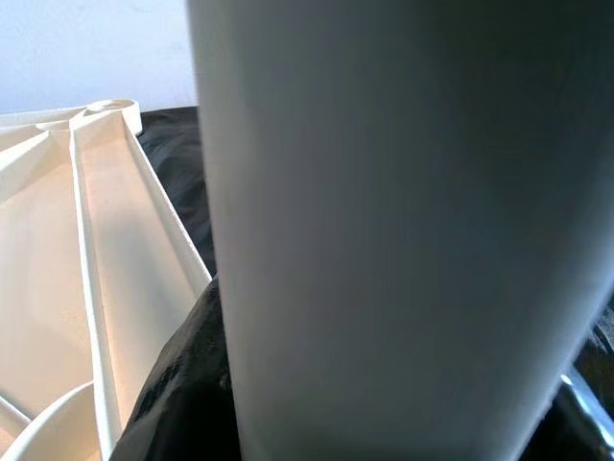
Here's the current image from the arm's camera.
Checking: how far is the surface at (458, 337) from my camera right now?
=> Approximately 2.1 inches.
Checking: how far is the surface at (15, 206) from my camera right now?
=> Approximately 9.3 inches.
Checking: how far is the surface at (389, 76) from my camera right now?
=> Approximately 1.7 inches.
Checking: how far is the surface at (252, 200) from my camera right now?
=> Approximately 2.3 inches.
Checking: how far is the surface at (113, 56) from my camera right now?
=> Approximately 16.7 inches.
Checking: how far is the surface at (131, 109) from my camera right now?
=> Approximately 14.2 inches.
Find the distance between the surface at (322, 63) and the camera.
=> Approximately 1.8 inches.
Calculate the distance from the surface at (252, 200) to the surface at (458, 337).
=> Approximately 1.4 inches.
